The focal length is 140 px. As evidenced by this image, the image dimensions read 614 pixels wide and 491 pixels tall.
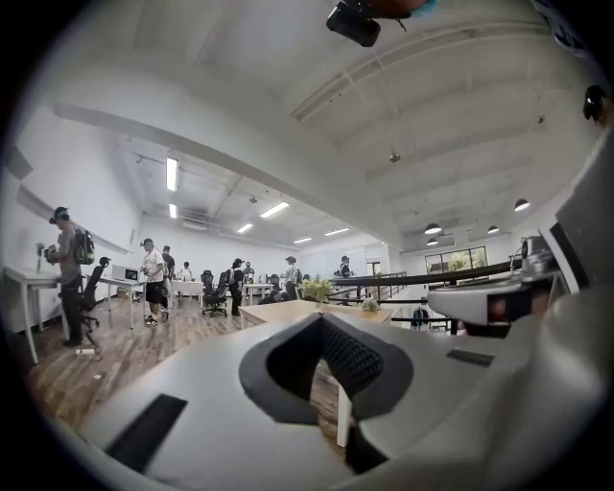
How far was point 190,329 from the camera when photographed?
1.816m

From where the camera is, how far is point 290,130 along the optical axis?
64.27 inches

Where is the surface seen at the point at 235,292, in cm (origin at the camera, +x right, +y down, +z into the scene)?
(-210.9, 130.5, 345.7)

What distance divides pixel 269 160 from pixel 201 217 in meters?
4.829

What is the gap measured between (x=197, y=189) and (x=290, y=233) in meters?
3.936

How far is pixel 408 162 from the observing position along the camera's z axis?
8.921 ft

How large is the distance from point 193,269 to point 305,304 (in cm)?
514.8

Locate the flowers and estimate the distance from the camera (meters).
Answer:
(318, 288), 0.874 meters

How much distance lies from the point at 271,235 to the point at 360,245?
3.738m

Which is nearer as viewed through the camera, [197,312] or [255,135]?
[255,135]

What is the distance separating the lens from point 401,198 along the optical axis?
422.8 centimetres

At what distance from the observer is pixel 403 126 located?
1.846m

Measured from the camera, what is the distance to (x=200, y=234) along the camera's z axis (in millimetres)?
4638

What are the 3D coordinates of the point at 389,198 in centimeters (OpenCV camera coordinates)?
(238.9, -145.8, 427.1)

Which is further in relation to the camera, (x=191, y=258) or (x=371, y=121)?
(x=191, y=258)

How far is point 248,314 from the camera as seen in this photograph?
3.399 feet

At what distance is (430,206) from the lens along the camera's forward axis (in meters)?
4.503

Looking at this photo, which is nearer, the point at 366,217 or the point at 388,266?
the point at 366,217
